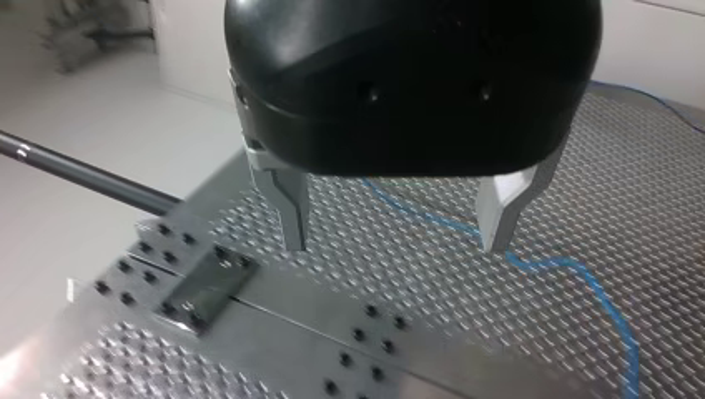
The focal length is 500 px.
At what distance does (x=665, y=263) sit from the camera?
58.7 centimetres

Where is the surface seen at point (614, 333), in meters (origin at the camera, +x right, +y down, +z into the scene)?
(0.255, 0.117, 0.505)

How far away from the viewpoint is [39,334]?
0.439 metres

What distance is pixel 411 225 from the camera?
1.942ft

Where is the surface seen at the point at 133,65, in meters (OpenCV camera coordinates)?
(-0.938, -0.626, 2.121)

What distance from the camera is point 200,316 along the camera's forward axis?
0.461m

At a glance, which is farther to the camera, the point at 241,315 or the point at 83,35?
the point at 83,35

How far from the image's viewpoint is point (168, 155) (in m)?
1.710

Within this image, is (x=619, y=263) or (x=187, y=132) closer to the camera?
(x=619, y=263)

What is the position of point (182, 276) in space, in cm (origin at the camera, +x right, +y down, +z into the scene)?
(-17.3, 6.1, 49.8)

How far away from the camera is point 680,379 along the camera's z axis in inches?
18.60

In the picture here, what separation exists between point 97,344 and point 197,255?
0.410 ft

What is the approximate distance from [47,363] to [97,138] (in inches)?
59.71

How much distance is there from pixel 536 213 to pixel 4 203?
154.5 cm

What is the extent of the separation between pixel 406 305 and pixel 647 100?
2.183 feet

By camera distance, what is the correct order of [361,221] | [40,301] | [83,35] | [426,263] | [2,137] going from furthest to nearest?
[83,35]
[40,301]
[2,137]
[361,221]
[426,263]

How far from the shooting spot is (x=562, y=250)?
586 mm

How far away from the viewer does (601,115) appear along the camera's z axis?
83.0cm

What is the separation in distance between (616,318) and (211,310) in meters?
0.403

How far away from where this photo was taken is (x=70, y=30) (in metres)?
1.941

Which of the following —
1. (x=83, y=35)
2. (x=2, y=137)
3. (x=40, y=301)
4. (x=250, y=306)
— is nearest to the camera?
(x=250, y=306)

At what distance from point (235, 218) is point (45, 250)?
1093mm

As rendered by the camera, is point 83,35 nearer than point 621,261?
No
